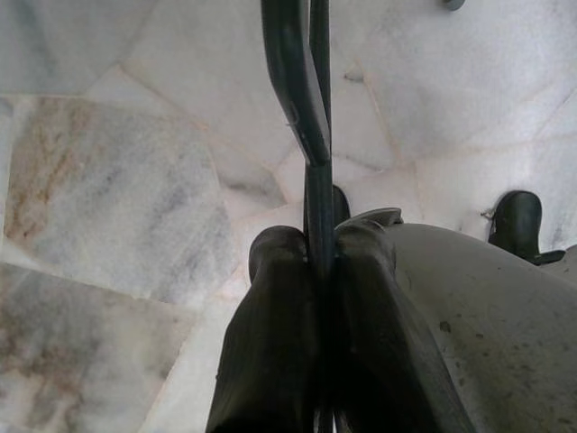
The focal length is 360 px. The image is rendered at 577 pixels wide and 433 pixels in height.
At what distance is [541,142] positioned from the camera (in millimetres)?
576

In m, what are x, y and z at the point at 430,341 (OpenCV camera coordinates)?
(0.024, 0.021, 0.064)

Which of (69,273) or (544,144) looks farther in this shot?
(69,273)

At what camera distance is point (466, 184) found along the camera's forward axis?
59.0 cm

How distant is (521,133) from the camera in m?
0.575

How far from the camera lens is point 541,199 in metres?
0.589

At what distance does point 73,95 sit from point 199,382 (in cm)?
55.7

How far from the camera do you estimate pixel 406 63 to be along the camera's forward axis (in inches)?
22.31

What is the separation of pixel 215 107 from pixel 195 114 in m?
0.037

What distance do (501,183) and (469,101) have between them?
5.56 inches

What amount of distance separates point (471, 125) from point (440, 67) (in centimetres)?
10.4

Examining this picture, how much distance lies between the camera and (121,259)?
0.654 meters

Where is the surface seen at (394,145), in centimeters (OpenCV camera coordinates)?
(16.3, -12.2, 58.7)

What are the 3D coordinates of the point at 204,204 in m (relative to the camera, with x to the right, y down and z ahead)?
(-0.152, -0.029, 0.627)

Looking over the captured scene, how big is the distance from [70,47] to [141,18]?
0.133 meters

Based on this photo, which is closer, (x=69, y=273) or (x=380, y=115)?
(x=380, y=115)

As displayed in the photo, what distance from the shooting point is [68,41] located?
59.8 cm

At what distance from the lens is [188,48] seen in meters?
0.583

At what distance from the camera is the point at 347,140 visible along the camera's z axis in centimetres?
59.0

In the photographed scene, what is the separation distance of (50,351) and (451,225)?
76.7 centimetres

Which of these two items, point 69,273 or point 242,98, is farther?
point 69,273
